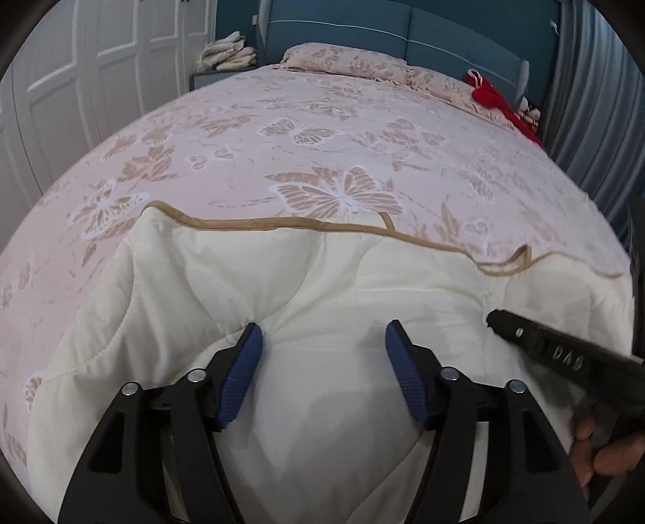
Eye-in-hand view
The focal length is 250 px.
Say the depth of the cream quilted blanket near (x=210, y=290). (Unit: inches)
4.8 inches
Which is the far one, pixel (x=475, y=361) or the bed near (x=323, y=133)?
The bed near (x=323, y=133)
I'm checking: pixel (x=481, y=239) further than 22 inches from the camera?
No
How far away does pixel (x=297, y=403) sit from the point where this was shot? (Unit: inches)
3.7 inches
